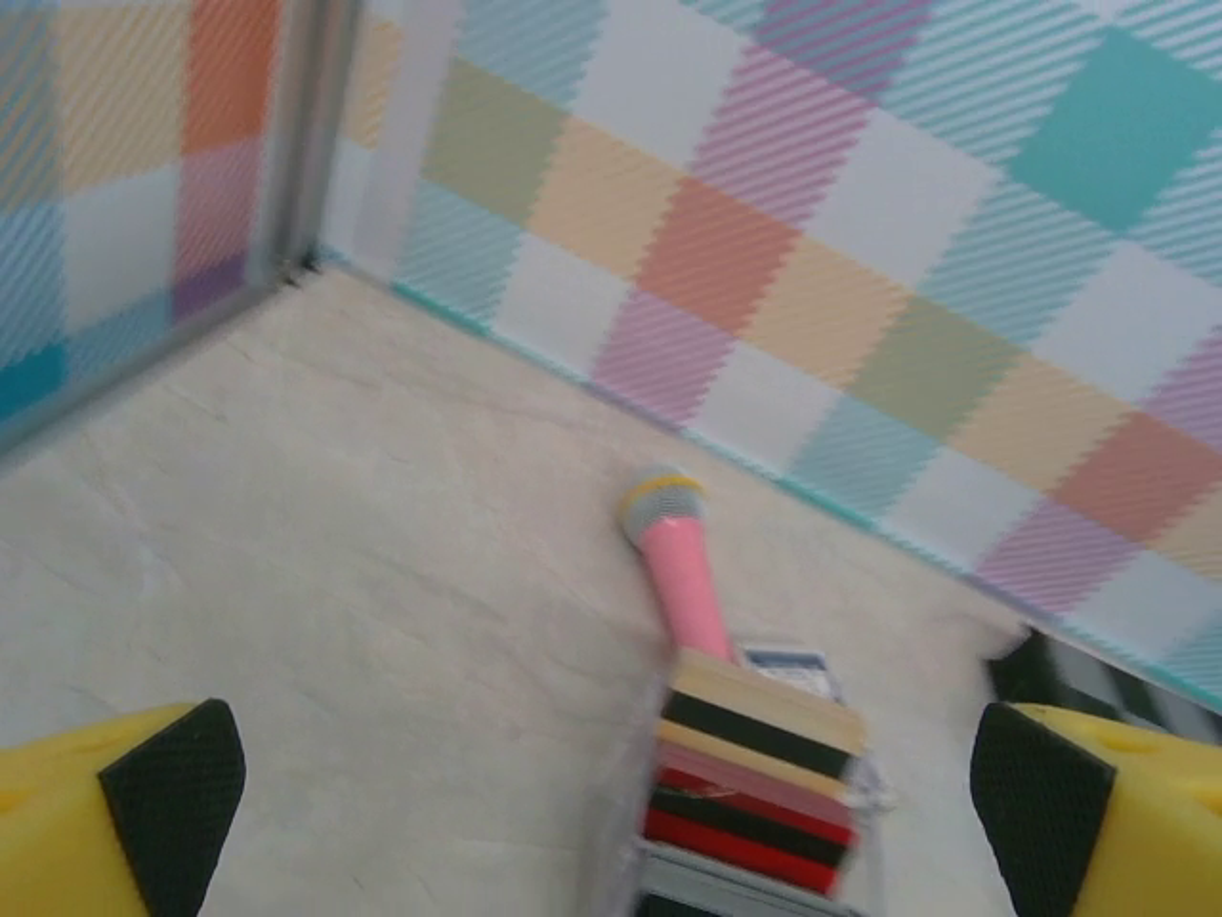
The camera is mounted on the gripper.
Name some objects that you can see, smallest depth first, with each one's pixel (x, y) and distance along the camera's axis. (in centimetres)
- red and black block: [732, 826]; 27.9 cm
- pink toy microphone: [661, 514]; 43.1 cm

